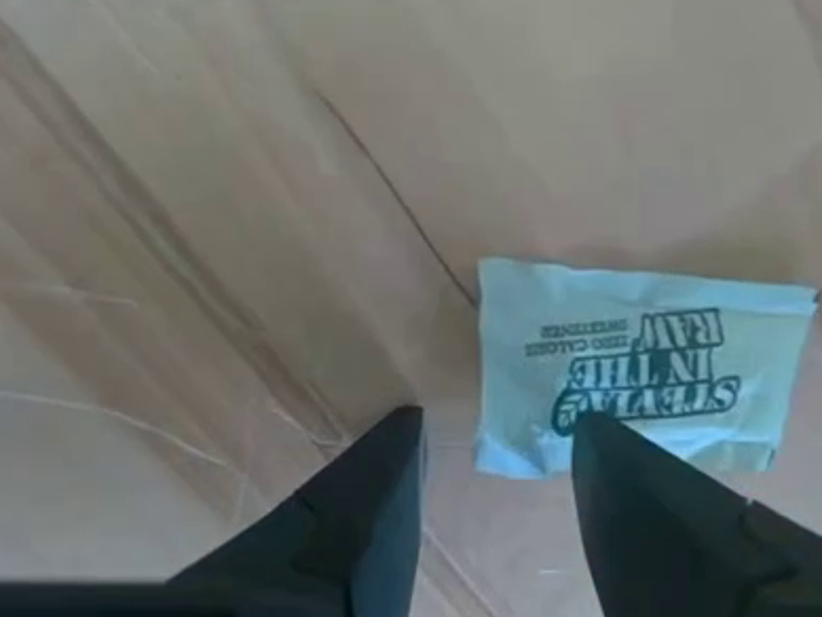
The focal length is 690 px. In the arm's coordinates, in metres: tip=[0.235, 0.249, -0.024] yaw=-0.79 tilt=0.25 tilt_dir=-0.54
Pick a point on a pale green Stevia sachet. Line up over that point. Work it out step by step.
Pale green Stevia sachet: pixel (658, 349)
Where the gripper would land: (504, 435)
Error right in the picture ≈ 0.023 m
Error up in the picture ≈ 0.014 m
Picture right, in the arm's axes = (cos(yaw), sin(yaw)) = (cos(-0.79), sin(-0.79)) = (0.704, -0.710)
Picture up, in the arm's axes = (-sin(yaw), cos(yaw)) = (0.710, 0.704)
Move = error right × picture right + error up × picture up = 0.023 × (0.704, -0.710) + 0.014 × (0.710, 0.704) = (0.026, -0.006) m
Goal = tip + move = (0.235, 0.249) + (0.026, -0.006) = (0.261, 0.243) m
Distance to move = √(0.026² + (-0.006)²) = 0.027 m
Lined up before moving (within 0.02 m)? 0.027 ≥ 0.02, so no
